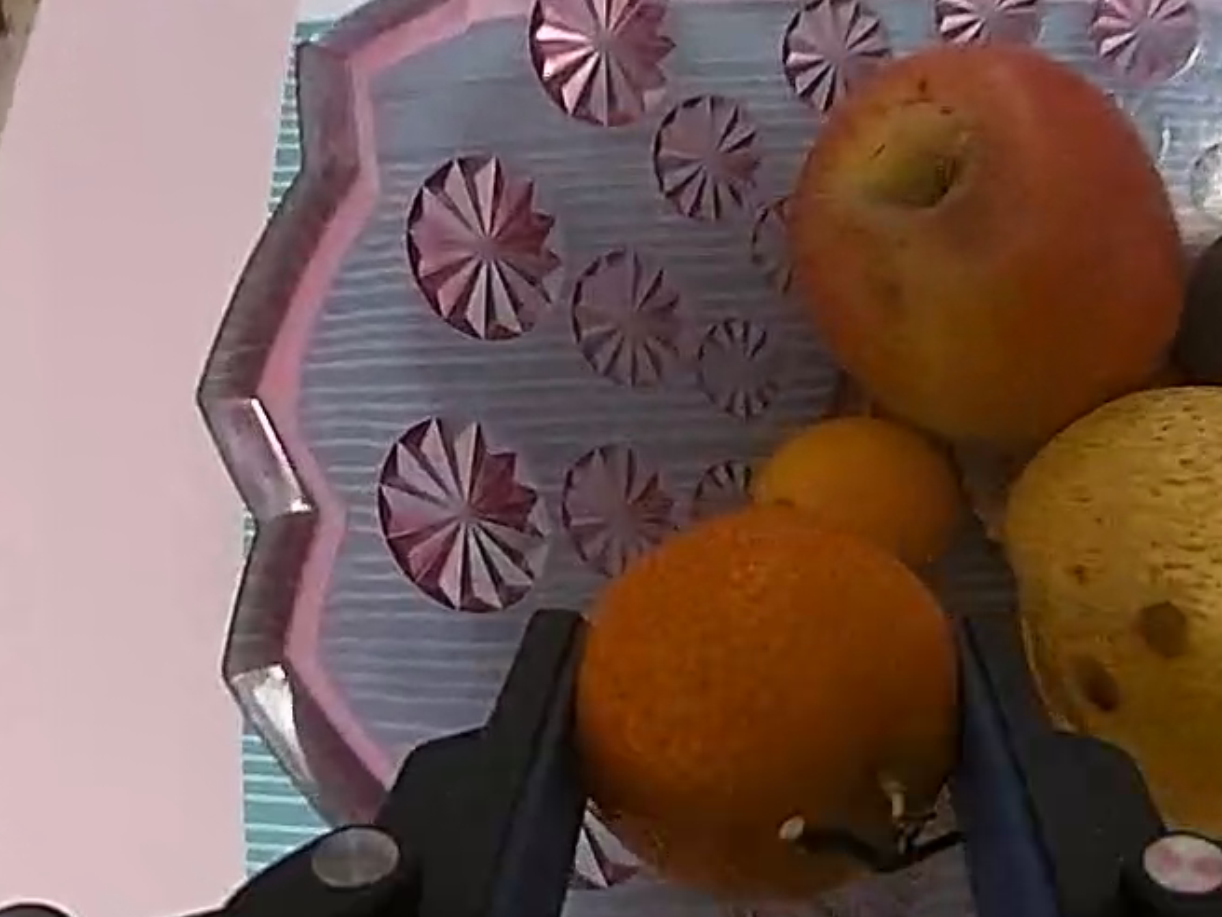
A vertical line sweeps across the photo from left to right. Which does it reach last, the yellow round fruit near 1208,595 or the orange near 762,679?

the yellow round fruit

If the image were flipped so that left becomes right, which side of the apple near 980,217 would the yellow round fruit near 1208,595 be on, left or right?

left

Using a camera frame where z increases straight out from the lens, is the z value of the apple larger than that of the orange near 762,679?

yes

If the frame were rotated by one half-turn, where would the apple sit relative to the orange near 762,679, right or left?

left

